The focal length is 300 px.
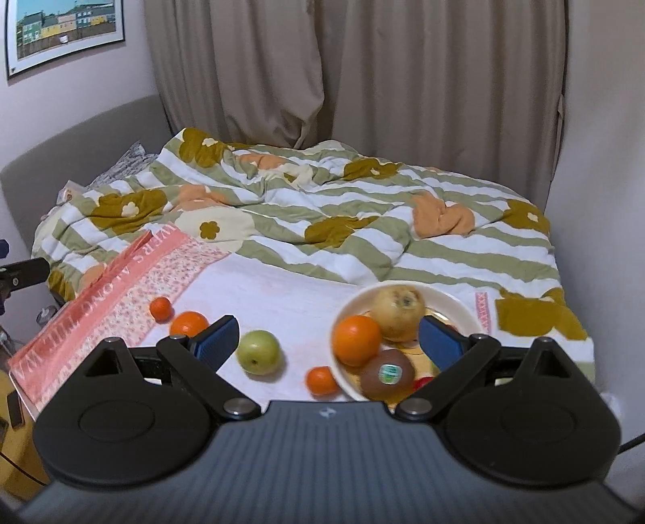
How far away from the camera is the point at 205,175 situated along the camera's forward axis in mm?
1111

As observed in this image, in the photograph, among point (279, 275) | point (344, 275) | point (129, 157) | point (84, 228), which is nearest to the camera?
point (279, 275)

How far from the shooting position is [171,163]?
3.789 feet

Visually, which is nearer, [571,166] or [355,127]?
[571,166]

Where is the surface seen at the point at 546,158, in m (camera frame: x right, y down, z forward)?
(0.967, -0.393, 1.015)

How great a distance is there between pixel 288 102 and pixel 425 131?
65.2 centimetres

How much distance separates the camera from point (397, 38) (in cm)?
105.4

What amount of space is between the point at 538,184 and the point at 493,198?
0.373 meters

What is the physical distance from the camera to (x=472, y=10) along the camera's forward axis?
84.1 centimetres

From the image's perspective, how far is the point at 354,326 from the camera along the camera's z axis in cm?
32.5

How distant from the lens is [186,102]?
1.499 m

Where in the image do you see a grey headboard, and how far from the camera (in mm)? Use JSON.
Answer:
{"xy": [85, 133], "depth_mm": 1034}

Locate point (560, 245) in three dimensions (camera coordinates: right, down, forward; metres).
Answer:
(0.929, -0.009, 0.923)

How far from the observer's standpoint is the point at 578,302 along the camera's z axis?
73.1 centimetres

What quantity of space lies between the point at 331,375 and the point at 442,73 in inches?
50.12

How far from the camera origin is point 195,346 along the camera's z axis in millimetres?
92

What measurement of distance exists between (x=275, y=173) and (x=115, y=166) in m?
0.873

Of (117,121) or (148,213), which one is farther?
(117,121)

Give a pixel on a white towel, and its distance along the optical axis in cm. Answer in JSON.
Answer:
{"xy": [278, 298], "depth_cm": 43.9}
